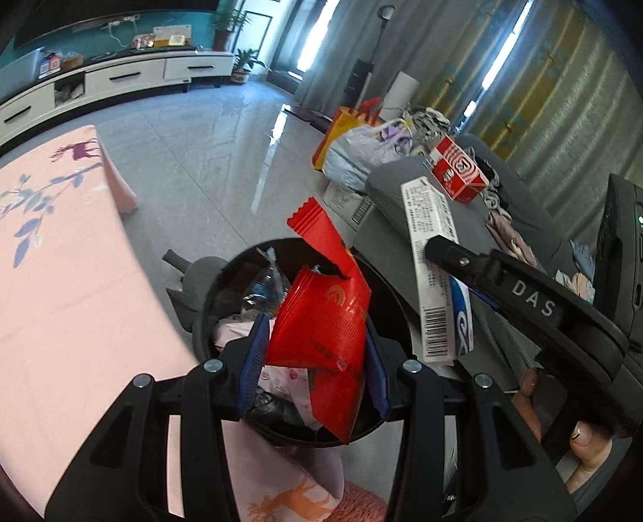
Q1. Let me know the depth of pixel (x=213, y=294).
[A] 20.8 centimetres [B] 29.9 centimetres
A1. A

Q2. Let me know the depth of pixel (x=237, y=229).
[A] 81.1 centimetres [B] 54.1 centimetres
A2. A

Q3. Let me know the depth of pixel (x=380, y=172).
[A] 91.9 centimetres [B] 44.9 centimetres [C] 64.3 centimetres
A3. C

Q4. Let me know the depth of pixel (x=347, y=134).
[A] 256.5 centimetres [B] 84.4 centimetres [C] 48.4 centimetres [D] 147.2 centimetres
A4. B

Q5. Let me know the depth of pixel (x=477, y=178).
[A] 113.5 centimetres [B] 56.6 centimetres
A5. B

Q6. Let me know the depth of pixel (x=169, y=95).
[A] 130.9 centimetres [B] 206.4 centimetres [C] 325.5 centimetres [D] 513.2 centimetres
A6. A

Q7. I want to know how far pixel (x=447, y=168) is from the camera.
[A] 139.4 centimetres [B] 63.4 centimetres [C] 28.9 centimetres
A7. B

